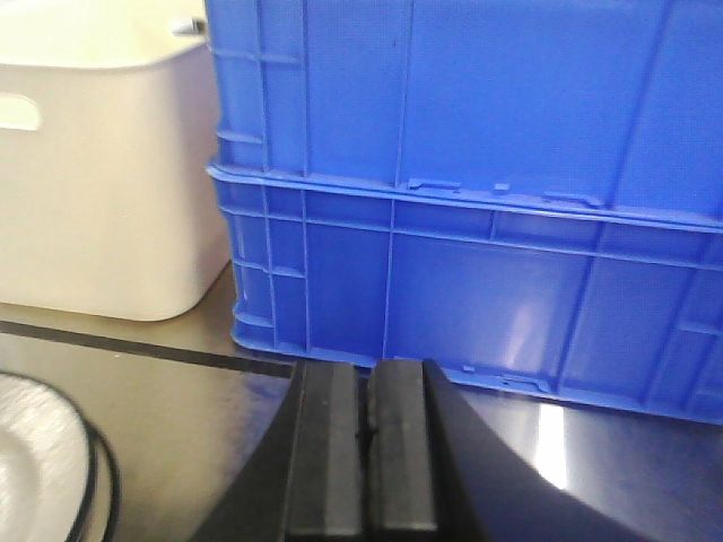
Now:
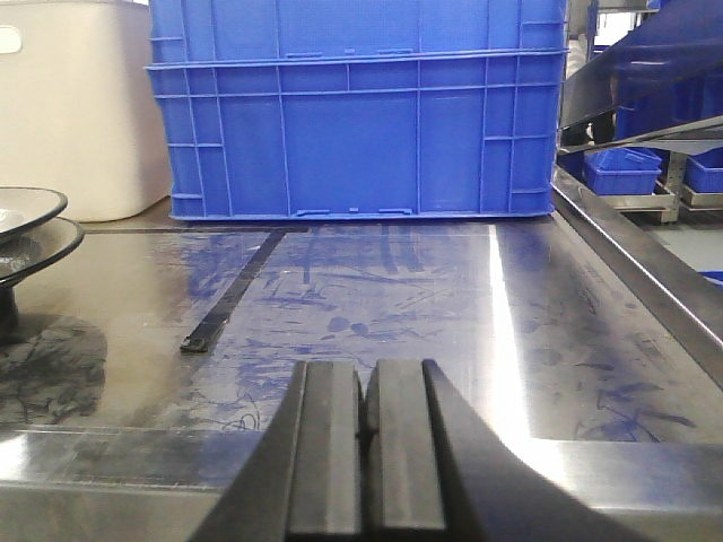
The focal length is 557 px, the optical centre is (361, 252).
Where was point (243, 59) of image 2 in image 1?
[346, 179]
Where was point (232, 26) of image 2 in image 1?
[335, 135]
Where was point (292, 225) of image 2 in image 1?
hidden
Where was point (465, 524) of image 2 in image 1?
on the gripper
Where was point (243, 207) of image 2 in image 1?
[324, 342]
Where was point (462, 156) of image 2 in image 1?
[637, 339]
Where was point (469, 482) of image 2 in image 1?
on the gripper
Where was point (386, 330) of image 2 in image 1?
out of view
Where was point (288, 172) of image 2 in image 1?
[388, 316]
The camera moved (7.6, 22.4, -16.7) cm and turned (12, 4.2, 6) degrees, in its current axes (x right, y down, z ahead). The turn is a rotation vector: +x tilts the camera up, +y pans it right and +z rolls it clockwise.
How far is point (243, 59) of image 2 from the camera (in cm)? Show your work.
Same point in image 1: (346, 179)
Lens distortion: small
Without the rotation = (346, 179) rotated by (-12, -4.2, -6) degrees = (304, 300)
Disparity in y = 300 - 59 = 241 px
Pixels from centre = 300 - 252 = 48 px
Depth = (focal length · move down - pixels from centre · move ahead) / disparity = (557 · 22.4 - 48 · (-16.7)) / 241 = (12476.8 - (-801.6)) / 241 = 13278.4 / 241 = 55.1 cm
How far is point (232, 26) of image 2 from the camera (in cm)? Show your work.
Same point in image 1: (335, 135)
Lens distortion: small
Without the rotation = (335, 135) rotated by (-12, -4.2, -6) degrees = (289, 258)
Disparity in y = 258 - 26 = 232 px
Pixels from centre = 258 - 252 = 6 px
Depth = (focal length · move down - pixels from centre · move ahead) / disparity = (557 · 22.4 - 6 · (-16.7)) / 232 = (12476.8 - (-100.2)) / 232 = 12577 / 232 = 54.2 cm
